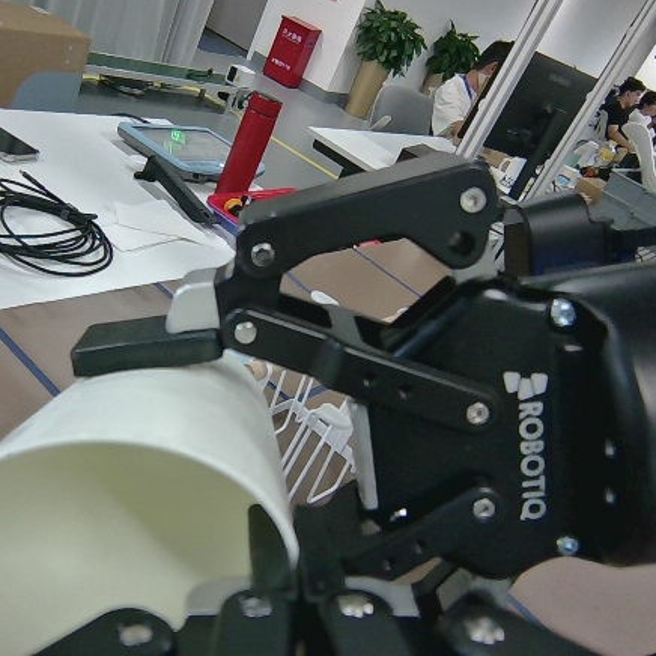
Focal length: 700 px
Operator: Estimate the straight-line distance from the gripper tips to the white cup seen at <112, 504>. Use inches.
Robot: 2.5 in
